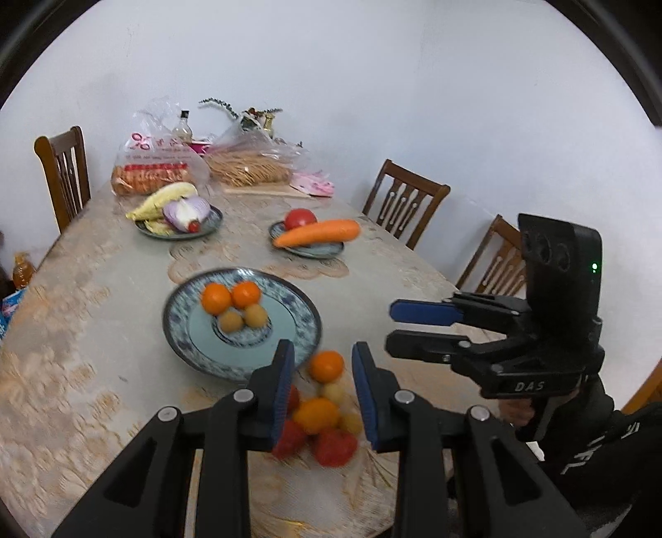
Estimate the camera's range to pixel x=219, y=295. Reply in plain English. Answer: Pixel x=219, y=295 sits about 25 cm away.
For the log: distance between pixel x=245, y=423 and pixel x=405, y=150? Reply in plain English. Answer: Estimated: 169 cm.
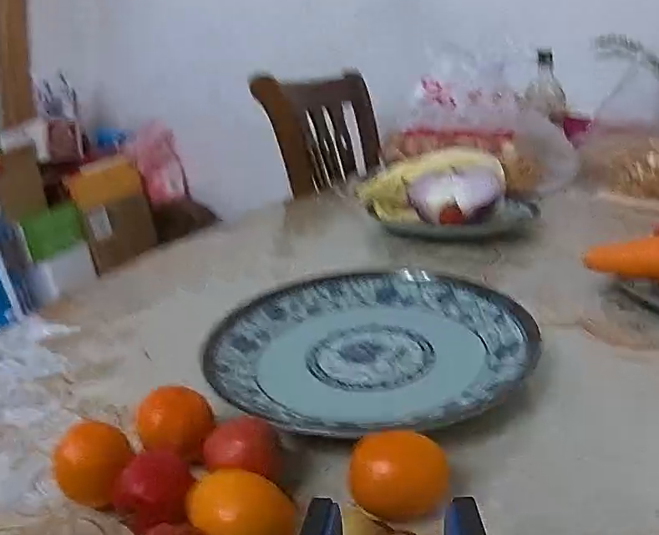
Estimate the camera's range to pixel x=484, y=25. Reply in plain English. Answer: Pixel x=484, y=25 sits about 117 cm away.
For the log: distance between pixel x=39, y=365 and pixel x=411, y=37? Reply in plain English. Answer: Estimated: 126 cm.
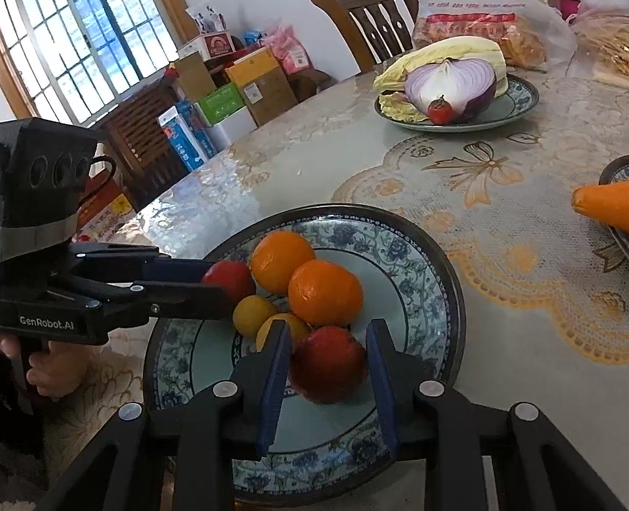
Estimate the camera's range to pixel x=220, y=208. Reply in plain English. Answer: Pixel x=220, y=208 sits about 30 cm away.
For the log: distance between pixel x=270, y=362 and pixel x=546, y=152? Reply in plain English. Answer: Estimated: 25 cm.
